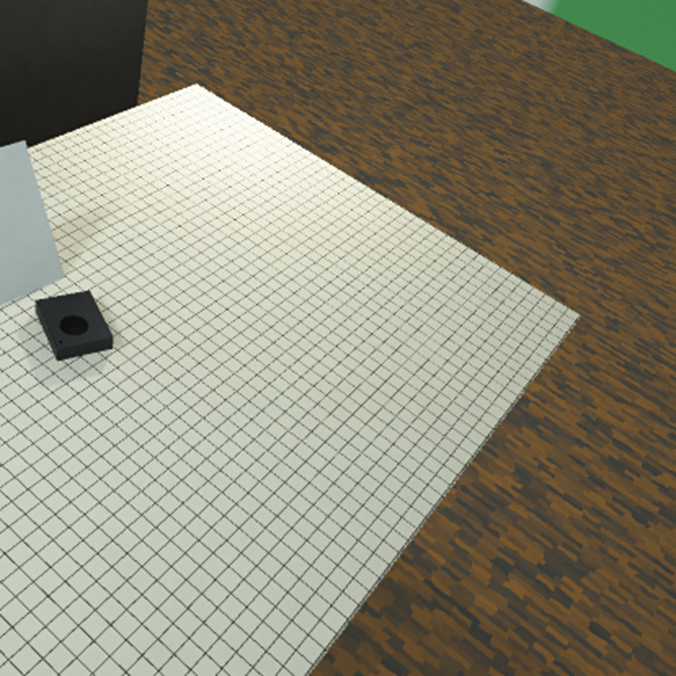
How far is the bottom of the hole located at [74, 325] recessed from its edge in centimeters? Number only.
1.9
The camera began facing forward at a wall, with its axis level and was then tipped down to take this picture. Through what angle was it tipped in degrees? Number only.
42
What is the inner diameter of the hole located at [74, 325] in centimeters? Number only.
3.6
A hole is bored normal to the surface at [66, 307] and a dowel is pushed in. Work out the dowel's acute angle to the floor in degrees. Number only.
89
